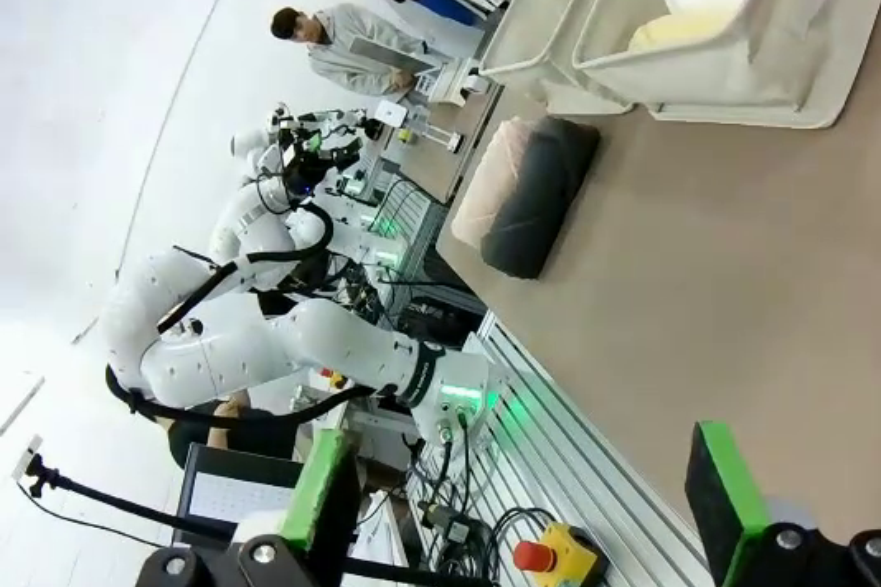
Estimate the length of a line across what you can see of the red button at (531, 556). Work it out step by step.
Physical size: about 5.0 cm
Edge pixels: (513, 556), (555, 556)
Size in pixels = 555 - 513 = 42 px
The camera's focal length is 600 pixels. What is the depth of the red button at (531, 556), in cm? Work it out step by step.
Depth = focal length * physical size / size in pixels = 600 * 5.0 / 42 = 71.4 cm
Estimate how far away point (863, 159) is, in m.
0.384
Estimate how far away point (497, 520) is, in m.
0.935
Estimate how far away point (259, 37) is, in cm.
447.5
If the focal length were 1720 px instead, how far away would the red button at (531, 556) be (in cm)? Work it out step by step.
Depth = focal length * physical size / size in pixels = 1720 * 5.0 / 42 = 204.8 cm
